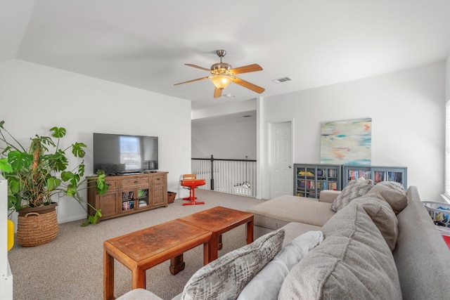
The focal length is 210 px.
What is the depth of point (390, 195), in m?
1.634
